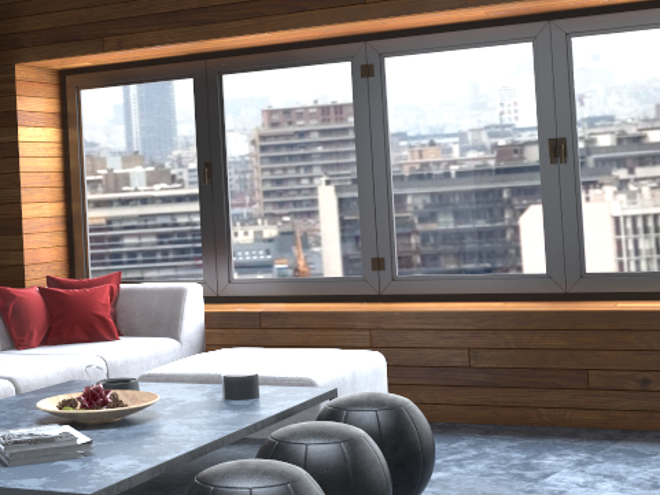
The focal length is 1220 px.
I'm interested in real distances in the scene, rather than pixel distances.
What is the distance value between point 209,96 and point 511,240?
186 centimetres

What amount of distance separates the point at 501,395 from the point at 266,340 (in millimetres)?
1212

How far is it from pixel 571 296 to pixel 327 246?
4.27 ft

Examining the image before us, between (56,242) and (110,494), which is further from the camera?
(56,242)

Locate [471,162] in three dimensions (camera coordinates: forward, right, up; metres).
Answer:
(6.33, 0.71, 0.44)

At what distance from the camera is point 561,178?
20.2 ft

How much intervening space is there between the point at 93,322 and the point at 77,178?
1.46 m

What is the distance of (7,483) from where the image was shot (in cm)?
301

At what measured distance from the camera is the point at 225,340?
20.9ft

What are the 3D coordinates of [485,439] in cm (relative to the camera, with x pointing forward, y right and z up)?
(554, 67, -84)

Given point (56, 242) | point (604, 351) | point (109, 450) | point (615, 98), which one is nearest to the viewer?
point (109, 450)

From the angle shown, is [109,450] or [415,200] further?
[415,200]

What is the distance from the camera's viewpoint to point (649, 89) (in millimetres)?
5988

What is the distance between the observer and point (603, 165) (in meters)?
6.09

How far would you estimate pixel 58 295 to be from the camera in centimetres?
606

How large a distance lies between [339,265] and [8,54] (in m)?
2.24

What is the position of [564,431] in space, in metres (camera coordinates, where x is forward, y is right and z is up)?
(5.67, 1.04, -0.81)

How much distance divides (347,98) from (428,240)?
2.87 ft

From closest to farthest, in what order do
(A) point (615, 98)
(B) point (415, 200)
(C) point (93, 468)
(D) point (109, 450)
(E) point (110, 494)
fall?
(E) point (110, 494) → (C) point (93, 468) → (D) point (109, 450) → (A) point (615, 98) → (B) point (415, 200)

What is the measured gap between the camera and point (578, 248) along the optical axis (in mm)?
6142

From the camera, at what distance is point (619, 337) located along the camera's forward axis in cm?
565

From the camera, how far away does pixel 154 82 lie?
6.98m
